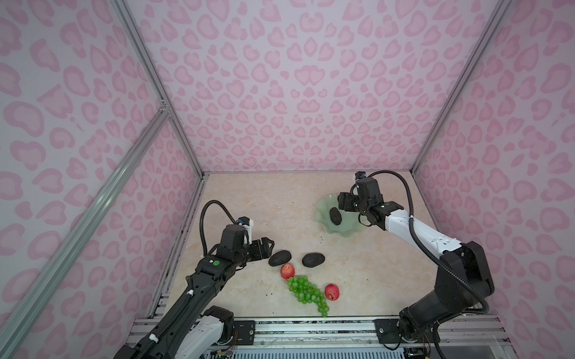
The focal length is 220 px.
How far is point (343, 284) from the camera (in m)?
0.853
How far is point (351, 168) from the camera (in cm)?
125.9
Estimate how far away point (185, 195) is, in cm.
114.1
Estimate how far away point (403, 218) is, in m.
0.586
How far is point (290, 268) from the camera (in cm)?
84.7
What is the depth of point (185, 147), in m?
1.107
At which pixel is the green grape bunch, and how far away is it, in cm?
(306, 292), 79.4 cm
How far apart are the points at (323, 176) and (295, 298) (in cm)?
63.7
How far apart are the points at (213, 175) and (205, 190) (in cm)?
10.6
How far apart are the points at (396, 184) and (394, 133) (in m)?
0.269
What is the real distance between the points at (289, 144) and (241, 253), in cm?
64.3
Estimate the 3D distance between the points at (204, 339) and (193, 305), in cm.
14.5
